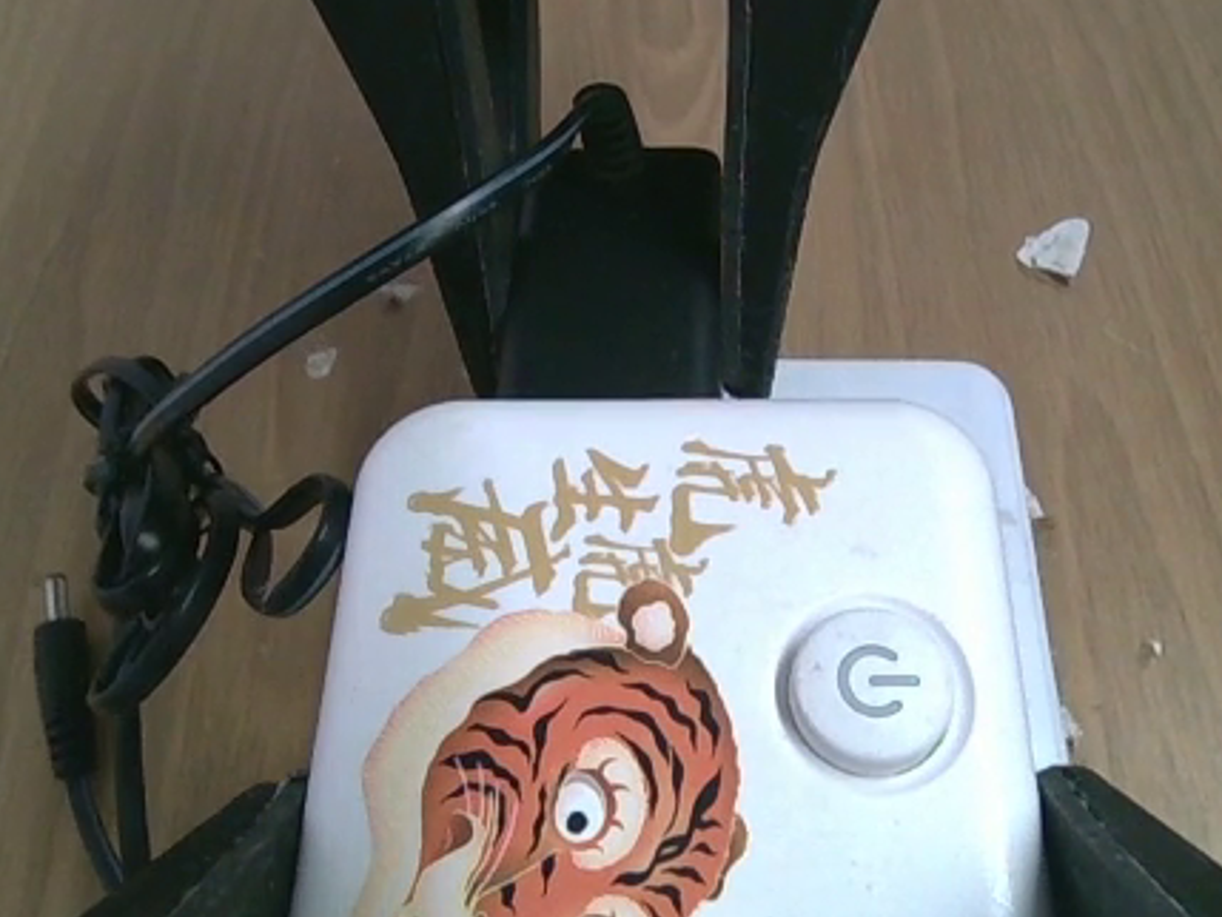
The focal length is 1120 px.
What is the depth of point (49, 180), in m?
0.255
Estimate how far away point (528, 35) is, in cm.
15.0
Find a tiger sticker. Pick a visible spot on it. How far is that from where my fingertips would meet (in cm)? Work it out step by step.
Where the fingertips would meet: at (676, 851), depth ≈ 9.5 cm
Tiger sticker: at (554, 778), depth ≈ 8.2 cm
Ahead = object depth - fingertip depth = 8.2 - 9.5 = -1.3 cm
Right of the fingertips ≈ -0.9 cm
Down from the fingertips ≈ -1.0 cm
Distance = √(ahead² + right² + down²) = √((-1.3)² + (-0.9)² + (-1.0)²) = 1.9 cm
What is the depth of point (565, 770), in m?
0.082
